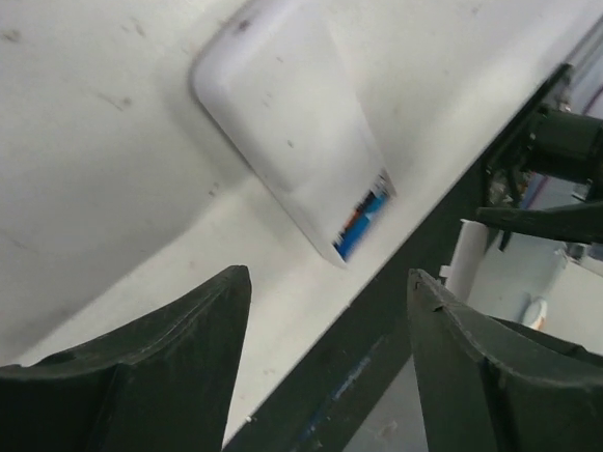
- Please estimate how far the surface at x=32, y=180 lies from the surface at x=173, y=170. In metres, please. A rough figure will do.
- 0.04 m.
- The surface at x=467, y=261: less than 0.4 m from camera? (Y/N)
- Y.
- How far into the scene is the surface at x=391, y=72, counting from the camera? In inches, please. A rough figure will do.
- 9 in.
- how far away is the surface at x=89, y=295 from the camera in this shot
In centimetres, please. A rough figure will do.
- 15 cm.
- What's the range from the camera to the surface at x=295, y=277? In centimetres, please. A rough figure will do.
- 23 cm.
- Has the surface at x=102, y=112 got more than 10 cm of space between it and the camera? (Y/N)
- Y.
